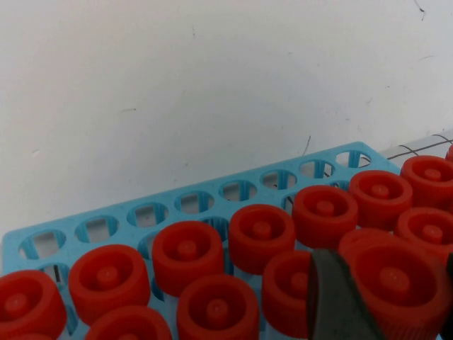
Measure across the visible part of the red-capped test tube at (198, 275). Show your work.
Physical span: about 2.6 cm
Opposite edges: (156, 283), (223, 272)
Span in pixels = sqrt((223 - 156)^2 + (283 - 272)^2) = 68 px
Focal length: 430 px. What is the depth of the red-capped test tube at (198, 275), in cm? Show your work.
Distance = focal length * physical span / span in pixels = 430 * 2.6 / 68 = 16.4 cm
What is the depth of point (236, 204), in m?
0.28
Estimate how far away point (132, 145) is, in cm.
31.9
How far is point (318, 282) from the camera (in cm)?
9.5
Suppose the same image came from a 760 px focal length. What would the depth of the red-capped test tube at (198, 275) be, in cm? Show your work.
Distance = focal length * physical span / span in pixels = 760 * 2.6 / 68 = 29.1 cm
